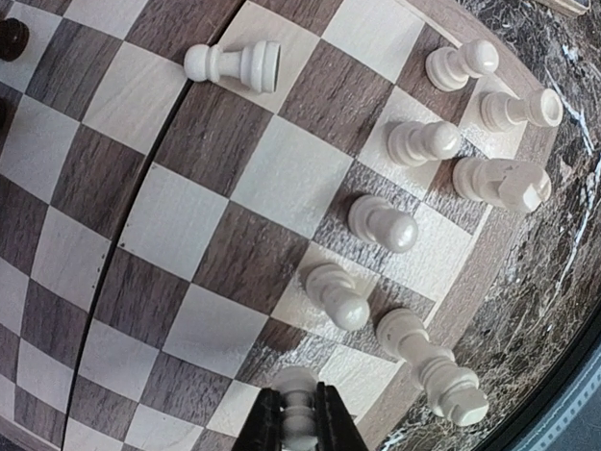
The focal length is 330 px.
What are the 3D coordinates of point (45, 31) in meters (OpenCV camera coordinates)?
(-0.090, -0.070, 0.079)

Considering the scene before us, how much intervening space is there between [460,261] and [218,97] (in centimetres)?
10.8

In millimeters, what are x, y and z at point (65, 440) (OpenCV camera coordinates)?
(-114, 106, 109)

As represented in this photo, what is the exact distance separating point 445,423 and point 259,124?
0.687ft

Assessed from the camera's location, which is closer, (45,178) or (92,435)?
(45,178)

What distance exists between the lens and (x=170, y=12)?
3.41 inches

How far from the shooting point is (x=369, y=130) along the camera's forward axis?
106 millimetres

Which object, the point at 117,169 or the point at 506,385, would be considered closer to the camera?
the point at 117,169

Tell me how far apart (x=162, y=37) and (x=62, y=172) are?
5.6 cm

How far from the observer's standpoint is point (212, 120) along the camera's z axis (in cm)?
9.6

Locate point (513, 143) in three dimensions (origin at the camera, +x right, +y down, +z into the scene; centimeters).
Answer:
(9.0, -3.4, 11.7)

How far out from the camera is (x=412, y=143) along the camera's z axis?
0.316 ft

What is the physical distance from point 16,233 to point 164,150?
0.222 ft

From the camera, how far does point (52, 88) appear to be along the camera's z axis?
0.084 metres

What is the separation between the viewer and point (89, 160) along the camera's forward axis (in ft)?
0.300

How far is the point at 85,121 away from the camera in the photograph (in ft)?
0.291

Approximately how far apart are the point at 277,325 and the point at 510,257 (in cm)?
13.3

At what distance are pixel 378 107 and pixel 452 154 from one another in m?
0.033

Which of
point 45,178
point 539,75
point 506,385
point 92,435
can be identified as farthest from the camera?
point 506,385

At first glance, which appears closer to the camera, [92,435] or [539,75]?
[92,435]

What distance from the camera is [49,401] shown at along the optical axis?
10.4 centimetres

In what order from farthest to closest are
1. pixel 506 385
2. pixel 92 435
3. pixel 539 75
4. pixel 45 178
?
pixel 506 385 → pixel 539 75 → pixel 92 435 → pixel 45 178

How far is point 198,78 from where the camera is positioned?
88 millimetres
